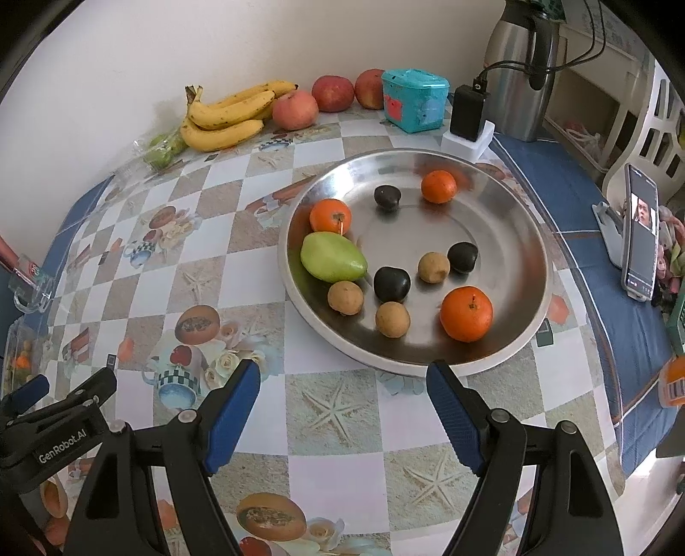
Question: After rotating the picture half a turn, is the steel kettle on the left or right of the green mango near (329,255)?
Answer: left

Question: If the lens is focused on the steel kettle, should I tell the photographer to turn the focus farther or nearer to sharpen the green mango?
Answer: nearer

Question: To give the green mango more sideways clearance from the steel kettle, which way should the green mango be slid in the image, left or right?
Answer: left

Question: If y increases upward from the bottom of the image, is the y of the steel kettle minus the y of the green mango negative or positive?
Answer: positive

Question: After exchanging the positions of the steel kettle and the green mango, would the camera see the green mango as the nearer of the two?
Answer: no

